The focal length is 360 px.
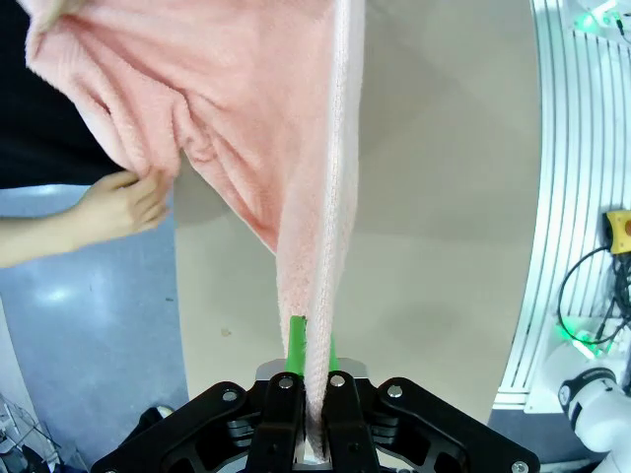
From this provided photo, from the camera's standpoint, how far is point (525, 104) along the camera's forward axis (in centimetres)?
44.1

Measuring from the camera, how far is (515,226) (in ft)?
1.570

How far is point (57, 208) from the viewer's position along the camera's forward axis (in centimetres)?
185.3

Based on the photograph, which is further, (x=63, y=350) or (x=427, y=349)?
(x=63, y=350)

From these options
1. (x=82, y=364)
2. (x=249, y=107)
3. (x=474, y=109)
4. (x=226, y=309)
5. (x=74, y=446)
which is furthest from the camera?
(x=74, y=446)

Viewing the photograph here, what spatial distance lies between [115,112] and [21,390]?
3.611 meters

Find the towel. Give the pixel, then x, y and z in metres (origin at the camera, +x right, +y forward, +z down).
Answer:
(247, 99), at (-0.101, 0.510, -0.218)

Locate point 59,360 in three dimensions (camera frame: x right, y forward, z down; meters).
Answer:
(-1.943, 2.140, 0.900)

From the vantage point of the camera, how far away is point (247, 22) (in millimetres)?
455

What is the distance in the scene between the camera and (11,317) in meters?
2.276

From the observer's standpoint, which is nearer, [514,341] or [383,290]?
[383,290]

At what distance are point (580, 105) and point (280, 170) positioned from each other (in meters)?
0.592

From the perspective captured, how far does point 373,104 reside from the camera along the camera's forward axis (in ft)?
1.634

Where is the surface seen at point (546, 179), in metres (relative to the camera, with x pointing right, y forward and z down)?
(0.442, 0.575, -0.119)

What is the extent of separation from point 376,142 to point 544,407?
0.690 m

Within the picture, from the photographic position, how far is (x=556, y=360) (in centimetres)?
59.3

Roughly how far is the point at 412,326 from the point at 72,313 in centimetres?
231.0

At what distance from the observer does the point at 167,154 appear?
20.13 inches
